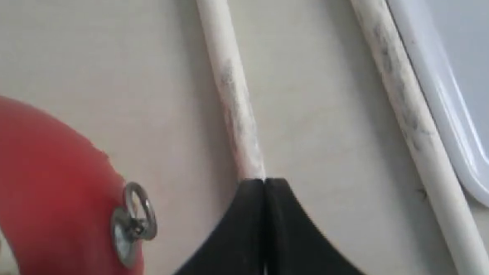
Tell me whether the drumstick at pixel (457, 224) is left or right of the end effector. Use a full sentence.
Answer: The side of the gripper that the drumstick at pixel (457, 224) is on is the right.
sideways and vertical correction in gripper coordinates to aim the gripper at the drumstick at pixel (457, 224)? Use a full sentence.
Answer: The alignment correction needed for the drumstick at pixel (457, 224) in the tool frame is 8.6 centimetres right and 4.4 centimetres down.
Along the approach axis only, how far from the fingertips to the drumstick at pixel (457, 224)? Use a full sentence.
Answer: For the fingertips to be even with the drumstick at pixel (457, 224), the arm must advance 5.1 centimetres.
